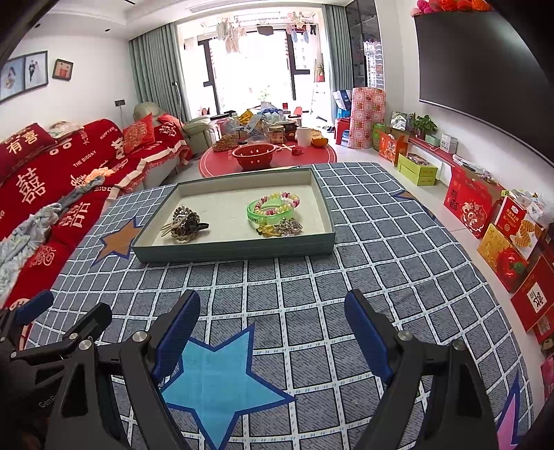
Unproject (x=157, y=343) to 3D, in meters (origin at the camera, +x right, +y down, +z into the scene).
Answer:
(-0.044, 0.041, 0.066)

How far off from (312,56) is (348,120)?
256.6 cm

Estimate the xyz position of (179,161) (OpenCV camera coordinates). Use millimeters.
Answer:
(-1037, -845, 2141)

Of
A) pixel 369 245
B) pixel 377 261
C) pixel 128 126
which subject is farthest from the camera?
pixel 128 126

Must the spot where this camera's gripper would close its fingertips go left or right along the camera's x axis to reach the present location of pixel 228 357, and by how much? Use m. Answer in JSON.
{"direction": "left", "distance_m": 0.042}

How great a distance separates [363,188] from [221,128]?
1218 mm

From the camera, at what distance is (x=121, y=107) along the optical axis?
79.04 inches

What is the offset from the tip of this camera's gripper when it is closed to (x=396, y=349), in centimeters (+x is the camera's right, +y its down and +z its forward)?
(4.6, 0.6, -6.7)

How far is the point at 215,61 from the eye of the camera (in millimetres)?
3301

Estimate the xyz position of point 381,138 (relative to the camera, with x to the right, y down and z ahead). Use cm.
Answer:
(123.5, -110.4, 198.5)

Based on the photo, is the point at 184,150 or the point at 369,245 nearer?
the point at 369,245

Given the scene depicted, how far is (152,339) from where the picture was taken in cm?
6.8

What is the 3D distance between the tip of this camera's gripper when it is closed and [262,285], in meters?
0.117

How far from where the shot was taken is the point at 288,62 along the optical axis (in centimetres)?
342.6

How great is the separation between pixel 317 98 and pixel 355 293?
186.78 inches

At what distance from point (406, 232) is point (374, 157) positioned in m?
2.175

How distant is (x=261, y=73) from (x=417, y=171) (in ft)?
12.785

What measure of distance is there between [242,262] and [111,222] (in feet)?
1.309

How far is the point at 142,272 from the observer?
0.908 feet

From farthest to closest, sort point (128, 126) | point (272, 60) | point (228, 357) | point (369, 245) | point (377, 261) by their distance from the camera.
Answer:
point (272, 60) > point (128, 126) > point (369, 245) > point (377, 261) > point (228, 357)

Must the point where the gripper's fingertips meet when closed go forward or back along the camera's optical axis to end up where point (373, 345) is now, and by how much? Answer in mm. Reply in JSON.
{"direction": "back", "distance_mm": 58}

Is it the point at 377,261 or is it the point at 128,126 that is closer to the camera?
the point at 377,261

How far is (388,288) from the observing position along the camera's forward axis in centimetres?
21.5

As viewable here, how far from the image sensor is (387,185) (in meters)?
0.399

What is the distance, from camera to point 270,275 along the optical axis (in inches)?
9.98

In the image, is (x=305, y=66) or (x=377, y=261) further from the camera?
(x=305, y=66)

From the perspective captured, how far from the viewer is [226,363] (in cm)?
17.3
